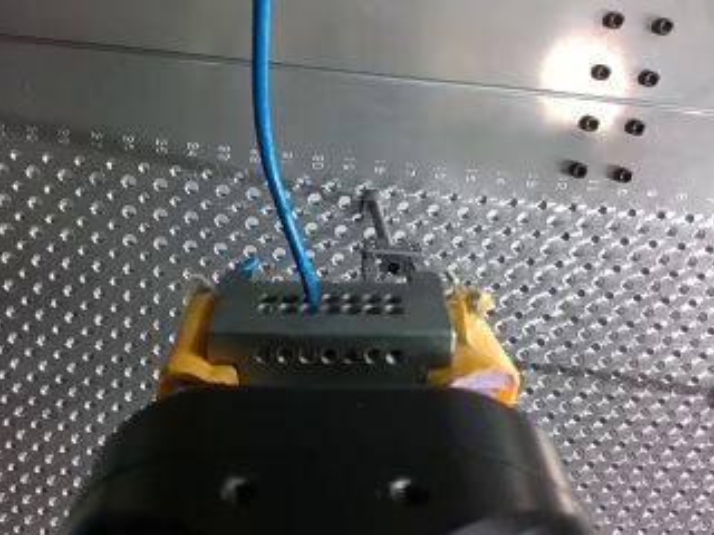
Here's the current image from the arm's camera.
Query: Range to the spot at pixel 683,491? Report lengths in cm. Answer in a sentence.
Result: Relative to the camera, the spot at pixel 683,491 sits at a depth of 54.2 centimetres.
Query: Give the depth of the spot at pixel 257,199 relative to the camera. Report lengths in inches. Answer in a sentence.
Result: The distance between the lens and the spot at pixel 257,199 is 17.2 inches.
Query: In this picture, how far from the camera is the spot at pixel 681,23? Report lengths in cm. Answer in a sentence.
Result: The spot at pixel 681,23 sits 41.3 centimetres from the camera.
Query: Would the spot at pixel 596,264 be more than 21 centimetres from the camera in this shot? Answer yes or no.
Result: yes
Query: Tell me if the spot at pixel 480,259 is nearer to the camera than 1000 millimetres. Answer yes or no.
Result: yes
